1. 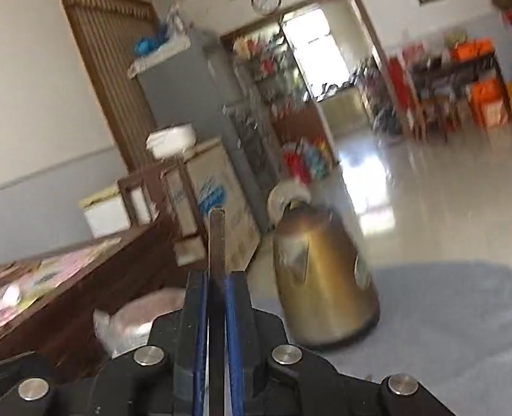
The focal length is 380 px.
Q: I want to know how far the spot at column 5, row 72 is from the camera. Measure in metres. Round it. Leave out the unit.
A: 1.7
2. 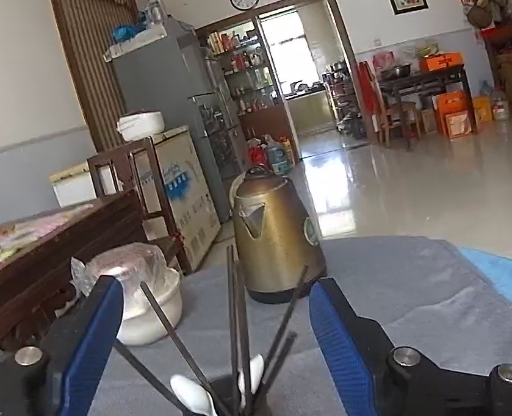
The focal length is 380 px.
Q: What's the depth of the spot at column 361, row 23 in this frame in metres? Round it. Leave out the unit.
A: 4.0
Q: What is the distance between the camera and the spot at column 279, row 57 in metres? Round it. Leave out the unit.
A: 4.6
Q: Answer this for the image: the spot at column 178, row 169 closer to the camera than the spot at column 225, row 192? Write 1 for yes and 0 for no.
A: 1
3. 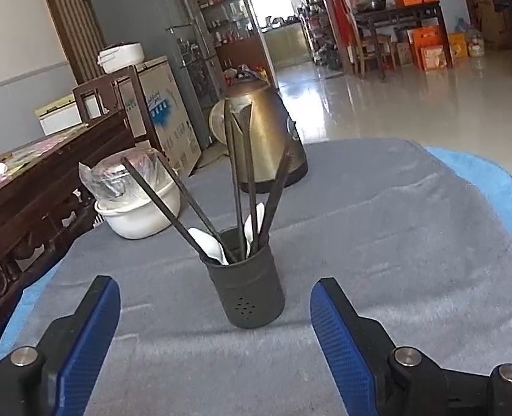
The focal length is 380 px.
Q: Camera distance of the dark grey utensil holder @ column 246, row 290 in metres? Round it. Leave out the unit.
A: 0.4
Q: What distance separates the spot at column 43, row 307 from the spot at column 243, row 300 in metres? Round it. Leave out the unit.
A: 0.4
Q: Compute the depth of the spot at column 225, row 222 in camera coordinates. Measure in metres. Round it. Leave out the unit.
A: 0.7
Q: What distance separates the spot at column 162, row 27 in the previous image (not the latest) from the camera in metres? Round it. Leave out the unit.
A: 2.7
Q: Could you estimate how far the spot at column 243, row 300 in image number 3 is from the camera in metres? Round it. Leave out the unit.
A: 0.4
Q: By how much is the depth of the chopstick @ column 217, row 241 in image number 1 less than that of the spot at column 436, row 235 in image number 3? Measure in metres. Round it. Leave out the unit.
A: 0.3
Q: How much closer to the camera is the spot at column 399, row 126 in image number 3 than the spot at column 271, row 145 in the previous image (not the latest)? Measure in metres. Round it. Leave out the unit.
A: 1.9
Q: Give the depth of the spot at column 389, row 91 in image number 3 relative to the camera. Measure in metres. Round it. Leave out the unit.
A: 3.2
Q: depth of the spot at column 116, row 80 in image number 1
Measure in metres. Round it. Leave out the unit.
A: 2.7
